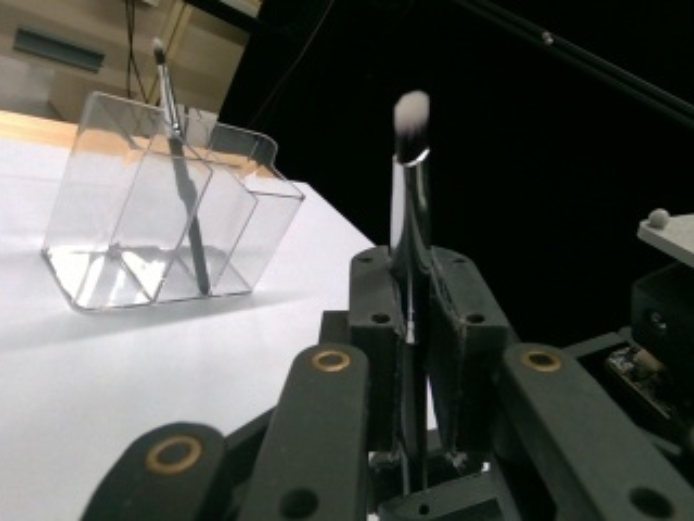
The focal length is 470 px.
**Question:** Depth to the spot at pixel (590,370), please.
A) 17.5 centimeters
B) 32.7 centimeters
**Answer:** A) 17.5 centimeters

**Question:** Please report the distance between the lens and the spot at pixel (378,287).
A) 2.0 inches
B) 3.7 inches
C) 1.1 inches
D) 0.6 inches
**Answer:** B) 3.7 inches

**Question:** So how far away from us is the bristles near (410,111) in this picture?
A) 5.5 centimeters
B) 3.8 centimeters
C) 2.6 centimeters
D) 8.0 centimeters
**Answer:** D) 8.0 centimeters

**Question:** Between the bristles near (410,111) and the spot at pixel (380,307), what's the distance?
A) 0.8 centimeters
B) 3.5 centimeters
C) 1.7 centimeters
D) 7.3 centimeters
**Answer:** B) 3.5 centimeters

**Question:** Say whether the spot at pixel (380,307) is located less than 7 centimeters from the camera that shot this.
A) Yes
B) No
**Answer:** B) No

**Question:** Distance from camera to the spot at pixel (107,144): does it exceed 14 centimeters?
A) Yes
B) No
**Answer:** A) Yes

